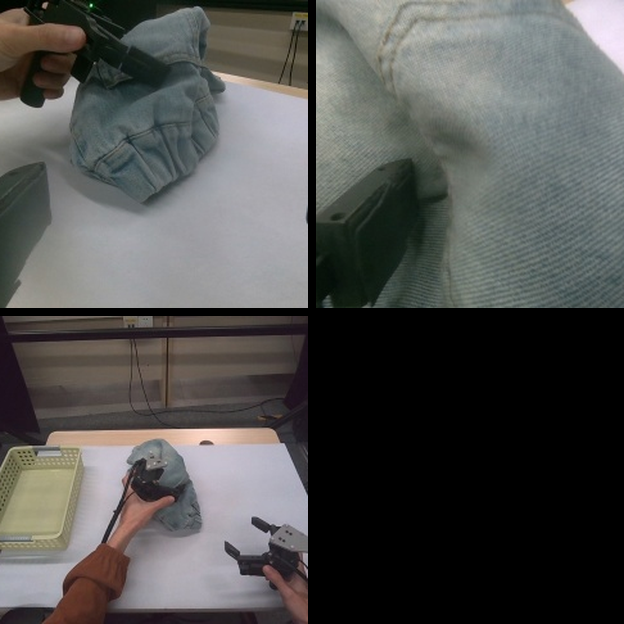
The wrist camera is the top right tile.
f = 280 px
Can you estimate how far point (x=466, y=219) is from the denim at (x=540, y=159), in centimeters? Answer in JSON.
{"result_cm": 2.1}
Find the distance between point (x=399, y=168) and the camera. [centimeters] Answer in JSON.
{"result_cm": 8.0}
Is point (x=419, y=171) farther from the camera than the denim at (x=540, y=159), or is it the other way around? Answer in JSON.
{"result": "point (x=419, y=171)"}
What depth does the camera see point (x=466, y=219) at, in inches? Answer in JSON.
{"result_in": 2.5}
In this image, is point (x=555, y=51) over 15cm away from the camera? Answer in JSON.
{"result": false}
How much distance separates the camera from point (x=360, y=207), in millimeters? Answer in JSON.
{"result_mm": 64}
